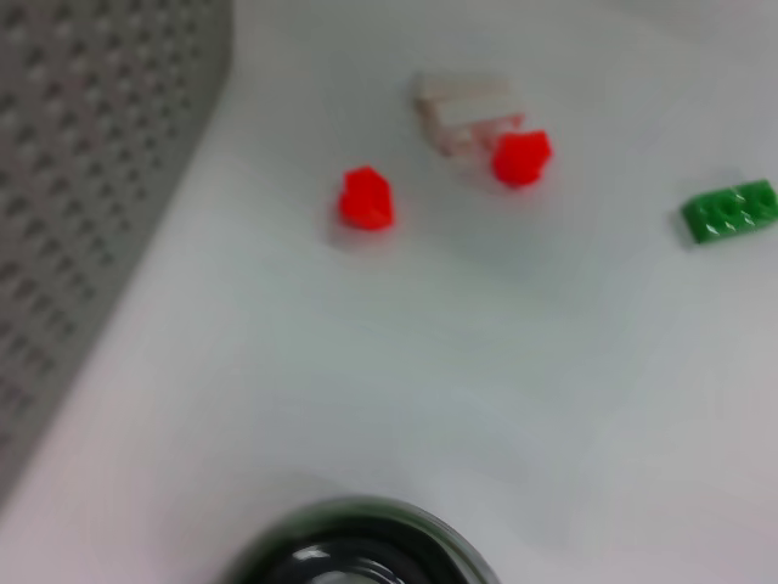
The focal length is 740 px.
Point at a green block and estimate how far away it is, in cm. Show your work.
Position in the image: (738, 209)
Edges: (725, 188), (736, 233)
Apparent size = √((736 − 725)² + (233 − 188)²) = 46 px
Actual size ≈ 1.6 cm
Depth = focal length × actual size / apparent size = 740 × 1.6 / 46 = 25.7 cm
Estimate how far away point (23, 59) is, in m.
0.123
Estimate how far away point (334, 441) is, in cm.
22.2
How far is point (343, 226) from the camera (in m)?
0.243
